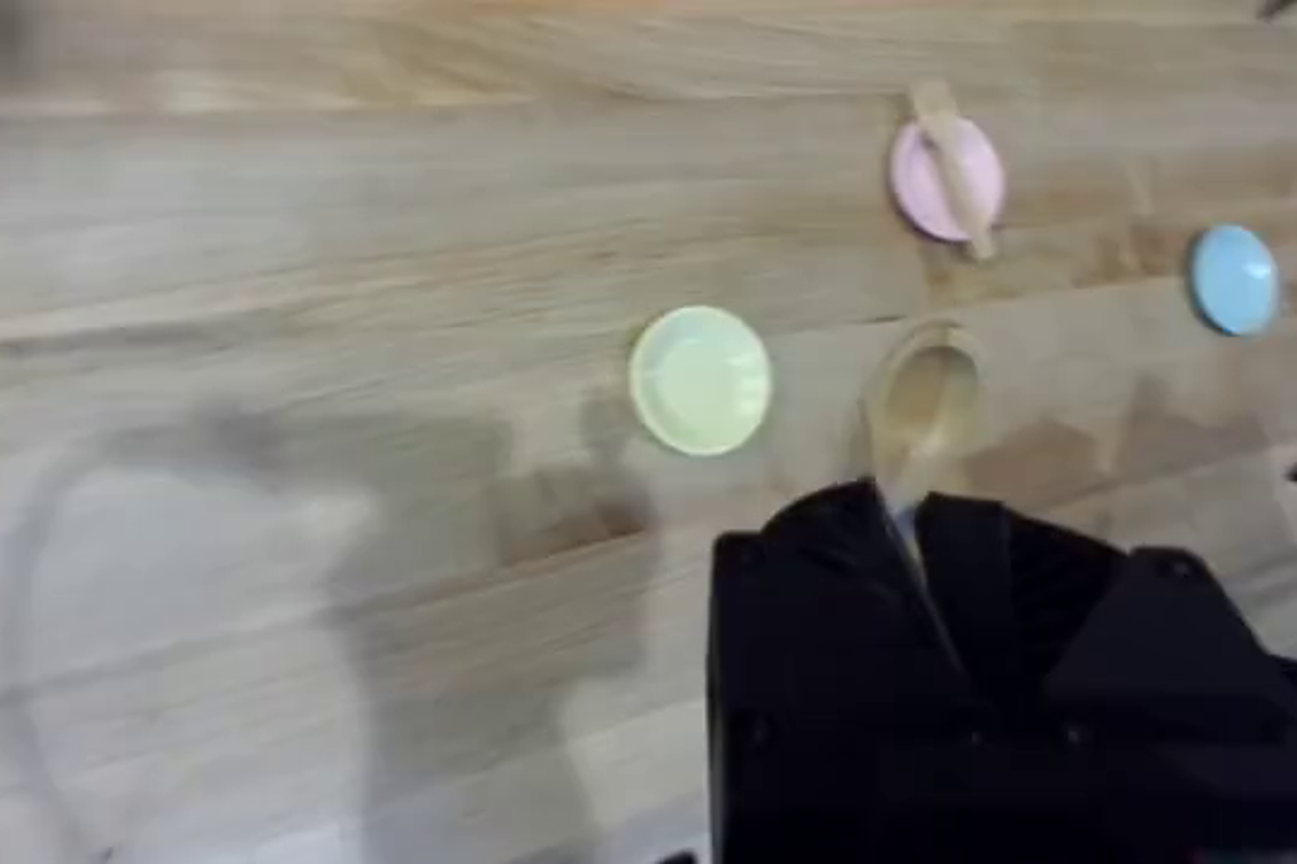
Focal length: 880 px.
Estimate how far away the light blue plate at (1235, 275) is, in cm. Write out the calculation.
True size ≈ 7.7 cm
Edges: (1234, 227), (1234, 333)
Size in the image = 333 − 227 = 106 px
Depth = focal length × true size ÷ size in the image = 880 × 7.7 ÷ 106 = 63.9 cm
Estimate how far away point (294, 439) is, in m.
0.40
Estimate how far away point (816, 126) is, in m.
0.52
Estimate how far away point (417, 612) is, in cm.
41.0
